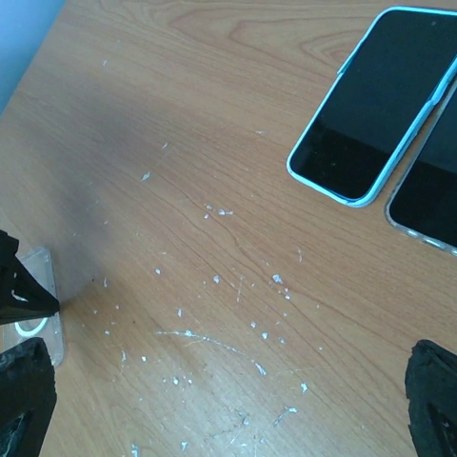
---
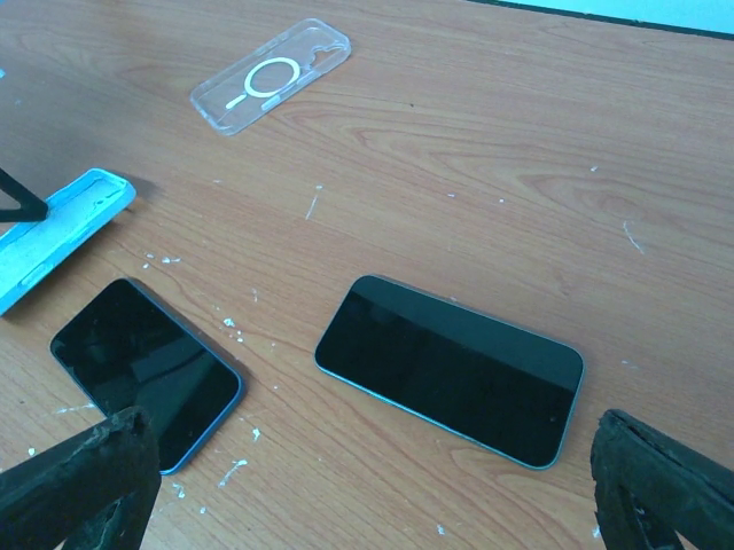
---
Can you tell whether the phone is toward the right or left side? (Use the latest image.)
right
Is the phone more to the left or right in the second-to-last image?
right
